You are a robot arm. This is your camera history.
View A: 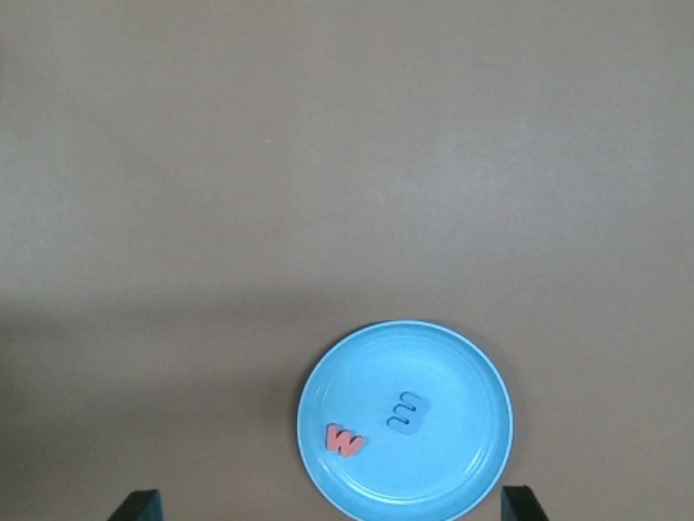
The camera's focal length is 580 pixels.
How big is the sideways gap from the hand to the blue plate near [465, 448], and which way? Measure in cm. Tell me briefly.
10.3 cm right, more or less.
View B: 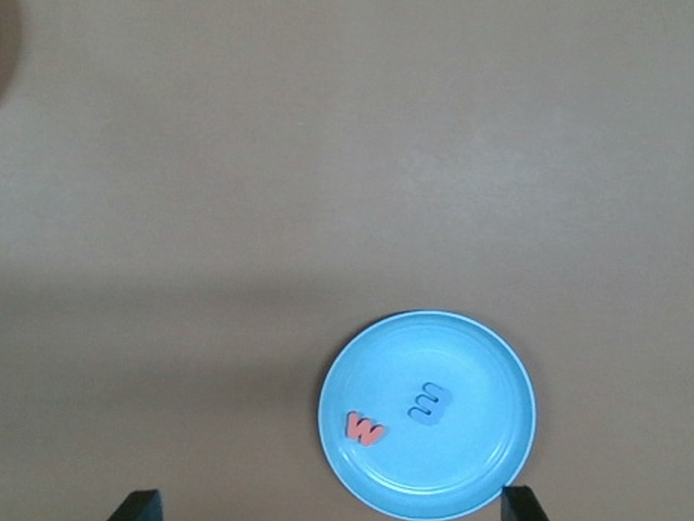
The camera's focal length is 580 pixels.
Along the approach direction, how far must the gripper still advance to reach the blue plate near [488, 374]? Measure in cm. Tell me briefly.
Looks like 36.3 cm.
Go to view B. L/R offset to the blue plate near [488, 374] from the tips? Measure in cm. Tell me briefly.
12.2 cm right or so.
